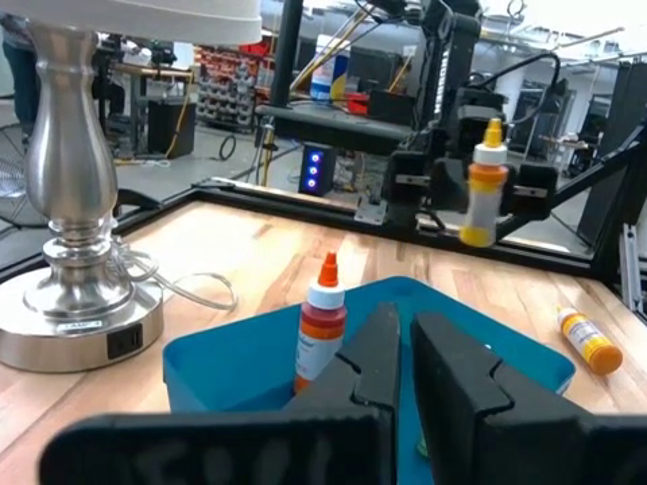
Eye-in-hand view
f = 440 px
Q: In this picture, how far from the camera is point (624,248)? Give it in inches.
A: Approximately 32.7in.
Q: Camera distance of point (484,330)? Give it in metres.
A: Approximately 0.387m.
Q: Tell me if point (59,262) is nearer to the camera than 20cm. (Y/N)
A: N.
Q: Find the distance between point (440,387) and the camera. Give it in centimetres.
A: Approximately 7.7cm.
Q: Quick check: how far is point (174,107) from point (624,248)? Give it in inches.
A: Approximately 156.9in.
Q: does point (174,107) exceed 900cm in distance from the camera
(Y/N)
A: N.
